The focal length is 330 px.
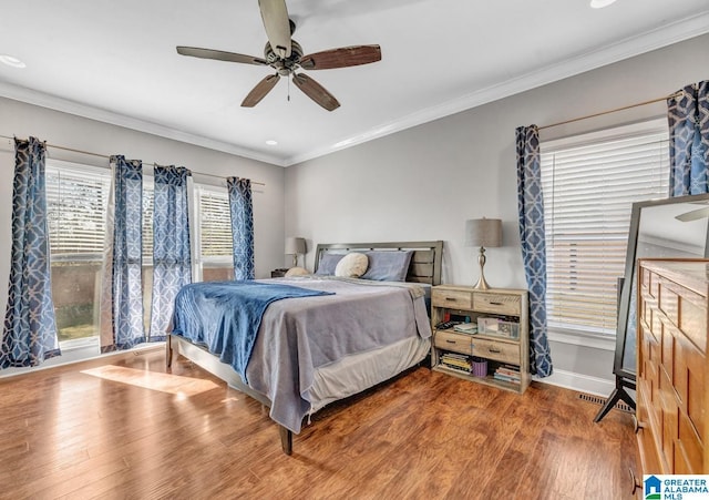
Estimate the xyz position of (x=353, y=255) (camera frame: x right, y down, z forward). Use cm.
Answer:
(-1, 7, 411)

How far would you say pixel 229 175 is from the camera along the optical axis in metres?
4.91

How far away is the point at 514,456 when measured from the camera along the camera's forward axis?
1.89m

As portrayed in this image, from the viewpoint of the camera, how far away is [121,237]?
3.71 metres

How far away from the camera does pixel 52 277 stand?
3396 millimetres

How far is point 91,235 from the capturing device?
3660 millimetres

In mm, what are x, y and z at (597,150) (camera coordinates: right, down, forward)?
(2001, -820, 2676)

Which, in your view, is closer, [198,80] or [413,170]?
[198,80]

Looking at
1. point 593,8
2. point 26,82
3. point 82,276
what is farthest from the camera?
point 82,276

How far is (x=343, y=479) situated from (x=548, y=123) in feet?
10.4

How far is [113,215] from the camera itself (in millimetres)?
3684

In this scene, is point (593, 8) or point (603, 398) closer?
point (593, 8)

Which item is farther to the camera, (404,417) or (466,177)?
(466,177)

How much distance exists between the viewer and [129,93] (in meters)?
3.26

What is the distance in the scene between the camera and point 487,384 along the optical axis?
2869mm

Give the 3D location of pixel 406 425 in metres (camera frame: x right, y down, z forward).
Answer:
(0.35, 1.20, 2.23)

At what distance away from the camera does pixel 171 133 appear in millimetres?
4227

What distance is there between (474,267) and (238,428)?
255 centimetres

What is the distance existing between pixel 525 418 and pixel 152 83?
13.9 feet

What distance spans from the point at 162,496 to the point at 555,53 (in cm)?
394

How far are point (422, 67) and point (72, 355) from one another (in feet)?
15.0

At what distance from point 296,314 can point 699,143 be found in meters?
2.86

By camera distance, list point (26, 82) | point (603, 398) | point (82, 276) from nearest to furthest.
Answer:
point (603, 398), point (26, 82), point (82, 276)
